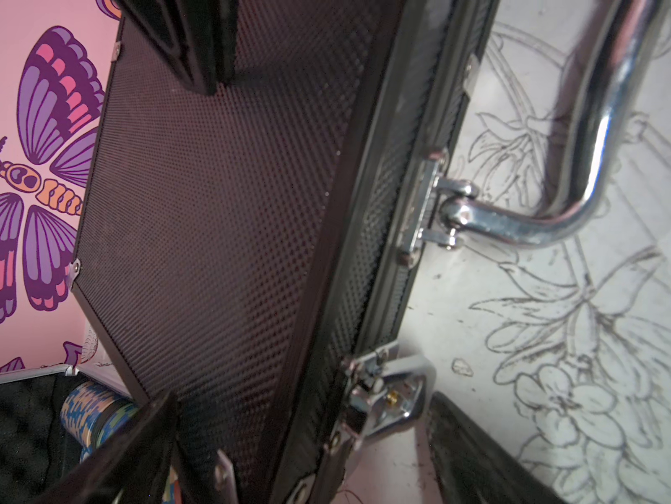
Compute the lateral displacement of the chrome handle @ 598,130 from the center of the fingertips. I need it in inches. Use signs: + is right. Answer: 3.3
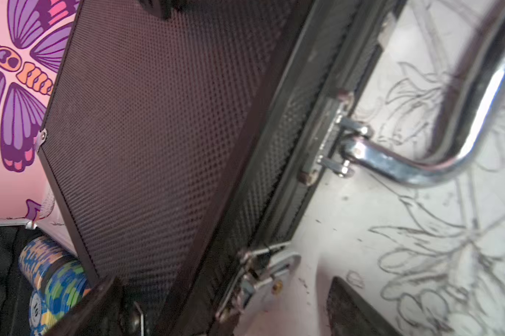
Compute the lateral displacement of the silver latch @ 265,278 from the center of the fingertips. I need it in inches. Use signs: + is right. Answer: 0.6
